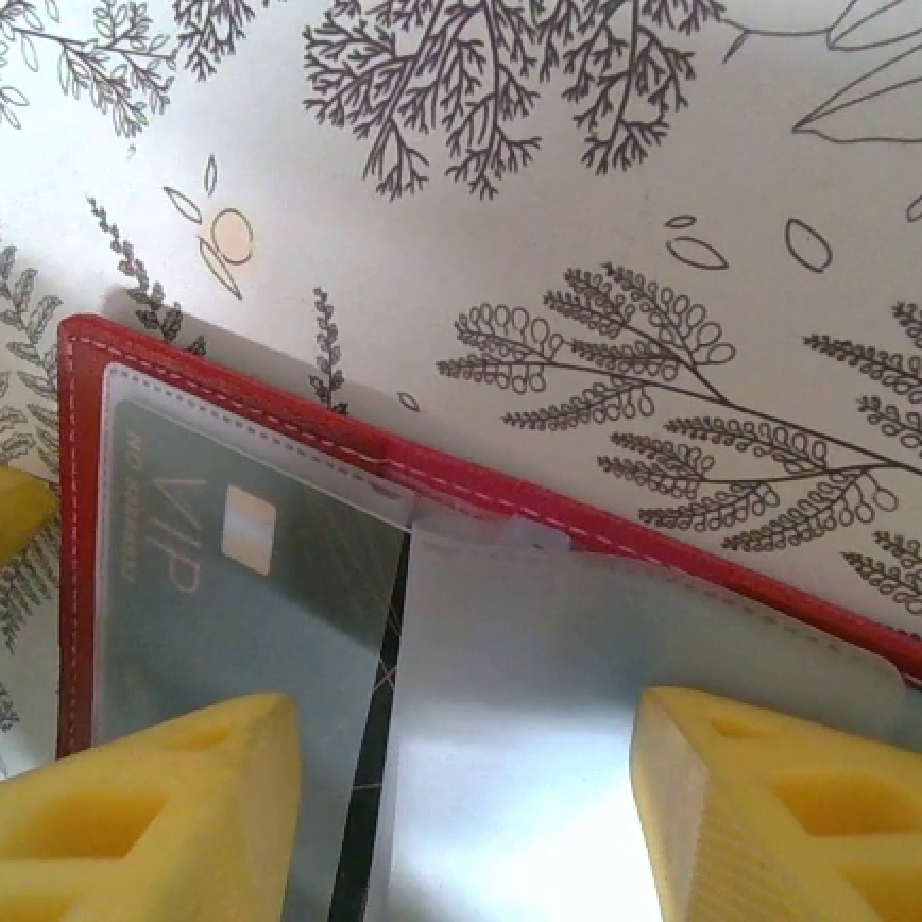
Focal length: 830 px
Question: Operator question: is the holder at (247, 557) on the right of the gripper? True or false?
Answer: False

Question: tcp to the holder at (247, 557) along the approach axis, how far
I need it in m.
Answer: 0.027

